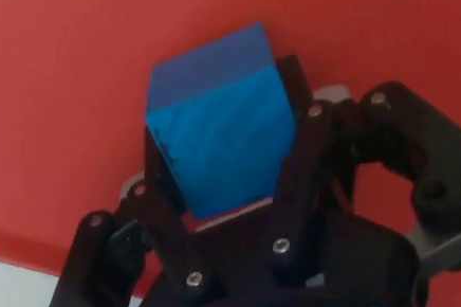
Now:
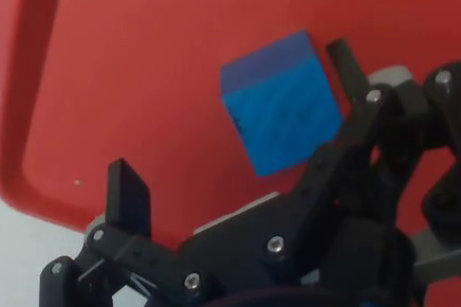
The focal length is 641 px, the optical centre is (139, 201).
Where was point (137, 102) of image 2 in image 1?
[48, 93]
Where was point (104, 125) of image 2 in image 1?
[5, 123]
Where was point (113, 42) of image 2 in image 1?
[12, 16]
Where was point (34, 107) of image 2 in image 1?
out of view
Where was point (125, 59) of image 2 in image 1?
[28, 38]
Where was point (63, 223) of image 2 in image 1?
out of view
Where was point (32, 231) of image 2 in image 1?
out of view
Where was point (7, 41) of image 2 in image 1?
out of view
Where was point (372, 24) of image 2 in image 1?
out of view
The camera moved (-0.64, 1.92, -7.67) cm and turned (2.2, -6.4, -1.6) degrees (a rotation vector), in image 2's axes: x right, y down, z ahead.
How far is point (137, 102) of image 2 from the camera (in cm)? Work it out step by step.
Match in image 1: (48, 93)
Lens distortion: small
Corrected for the turn = (48, 93) rotated by (-2.2, 6.4, 1.6) degrees = (123, 118)
Disparity in y = 118 - 102 = 16 px
Pixels from centre = 118 - 201 = -83 px
Depth = (focal length * move down - pixels from centre * move ahead) / disparity = (641 * 1.92 - (-83) * (-7.67)) / 16 = (1230.72 - 636.61) / 16 = 594.11 / 16 = 37.1 cm
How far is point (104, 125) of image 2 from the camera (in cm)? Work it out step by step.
Match in image 1: (5, 123)
Lens distortion: small
Corrected for the turn = (5, 123) rotated by (-2.2, 6.4, 1.6) degrees = (81, 146)
Disparity in x = 81 - 104 = -23 px
Pixels from centre = 81 - 139 = -58 px
Depth = (focal length * move right - pixels from centre * move ahead) / disparity = (641 * (-0.64) - (-58) * (-7.67)) / (-23) = (-410.24 - 444.86) / (-23) = -855.1 / (-23) = 37.2 cm
